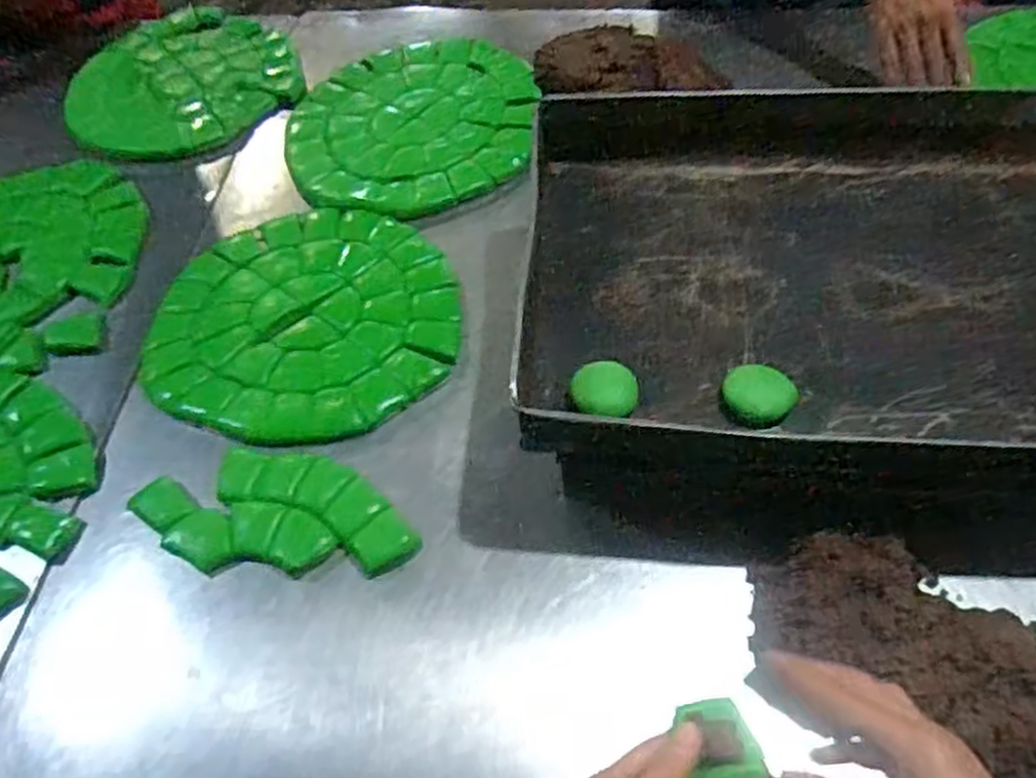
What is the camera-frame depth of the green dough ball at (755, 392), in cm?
60.3
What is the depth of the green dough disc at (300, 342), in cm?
78.9
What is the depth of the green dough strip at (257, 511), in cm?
66.4
